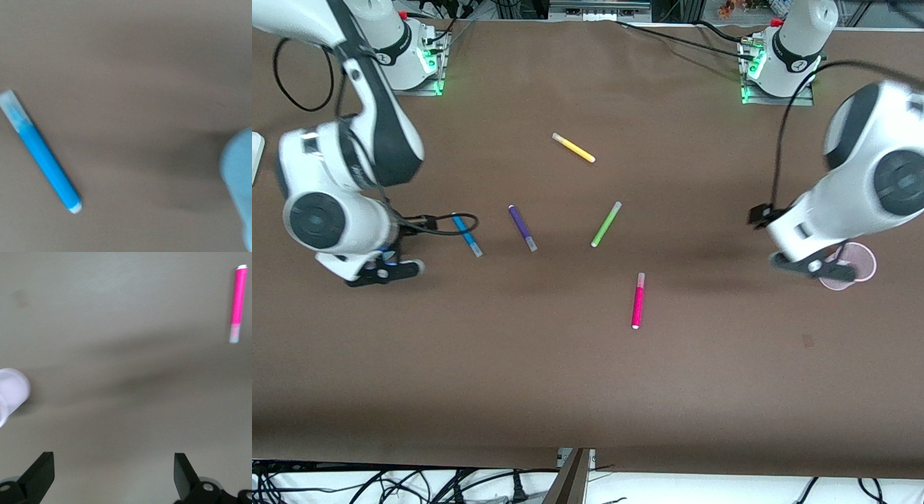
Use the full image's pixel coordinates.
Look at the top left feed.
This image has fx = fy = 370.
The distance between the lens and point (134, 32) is 11.3 in.
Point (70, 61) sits 11.7 in from the camera.
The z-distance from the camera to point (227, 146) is 13.0 in.
